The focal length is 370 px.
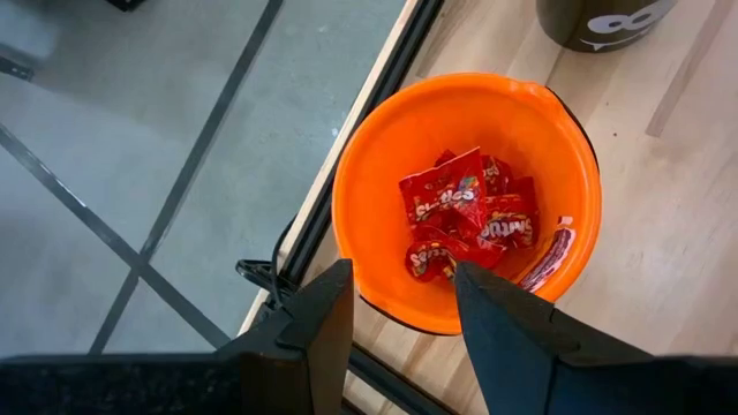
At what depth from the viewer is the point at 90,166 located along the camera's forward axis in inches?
73.31

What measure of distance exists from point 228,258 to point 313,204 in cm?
118.4

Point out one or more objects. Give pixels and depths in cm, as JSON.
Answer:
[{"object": "orange bucket", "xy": [468, 213], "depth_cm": 27.2}]

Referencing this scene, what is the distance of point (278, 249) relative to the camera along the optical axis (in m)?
0.436

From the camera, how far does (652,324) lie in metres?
0.302

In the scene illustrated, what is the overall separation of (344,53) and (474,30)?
113.1cm

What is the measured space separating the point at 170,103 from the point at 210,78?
0.247 metres

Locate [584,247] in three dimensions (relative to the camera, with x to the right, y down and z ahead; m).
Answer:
(0.120, 0.020, 0.210)

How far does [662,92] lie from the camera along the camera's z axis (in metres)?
0.321

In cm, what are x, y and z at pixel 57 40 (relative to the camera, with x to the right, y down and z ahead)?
(-179.1, -96.9, 210.1)

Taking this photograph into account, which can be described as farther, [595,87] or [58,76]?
[58,76]

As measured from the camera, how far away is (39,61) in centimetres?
213.1

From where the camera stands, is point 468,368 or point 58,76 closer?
point 468,368

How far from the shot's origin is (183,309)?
151.7 cm

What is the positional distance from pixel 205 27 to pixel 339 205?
1847mm

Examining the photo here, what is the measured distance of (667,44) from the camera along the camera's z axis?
32.4cm

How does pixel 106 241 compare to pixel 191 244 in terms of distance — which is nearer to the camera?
pixel 191 244

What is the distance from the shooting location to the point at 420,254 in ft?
0.980
